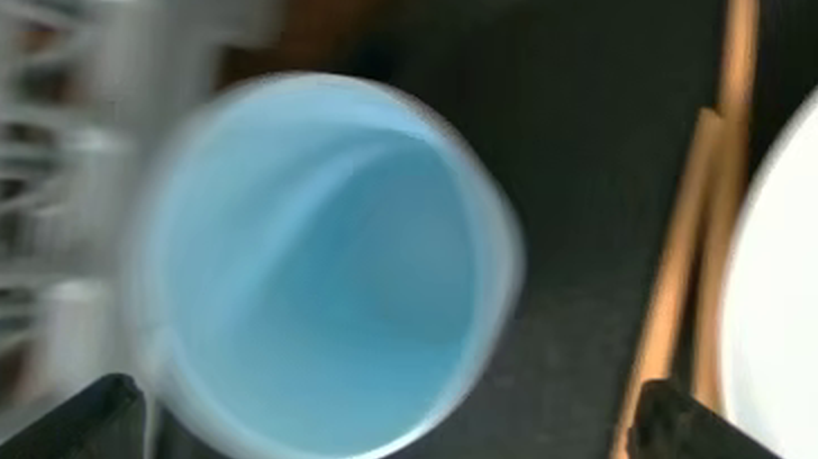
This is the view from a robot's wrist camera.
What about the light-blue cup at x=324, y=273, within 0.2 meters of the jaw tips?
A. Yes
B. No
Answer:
A
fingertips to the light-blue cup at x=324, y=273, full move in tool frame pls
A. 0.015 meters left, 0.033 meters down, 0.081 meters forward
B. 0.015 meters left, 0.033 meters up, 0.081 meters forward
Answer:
A
